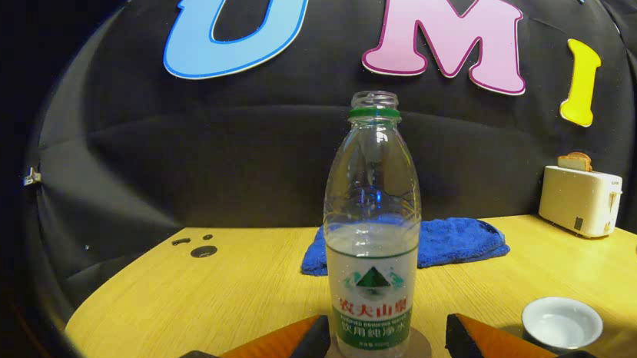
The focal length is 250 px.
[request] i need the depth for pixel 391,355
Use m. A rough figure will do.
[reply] 0.14 m.
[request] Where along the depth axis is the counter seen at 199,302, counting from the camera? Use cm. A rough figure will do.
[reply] 26 cm.
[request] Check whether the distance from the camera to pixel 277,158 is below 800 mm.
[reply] Yep.
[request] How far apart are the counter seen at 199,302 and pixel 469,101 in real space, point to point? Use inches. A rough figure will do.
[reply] 23 in.
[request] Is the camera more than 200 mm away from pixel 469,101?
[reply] Yep.
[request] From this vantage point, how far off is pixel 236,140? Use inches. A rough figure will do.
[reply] 17 in.
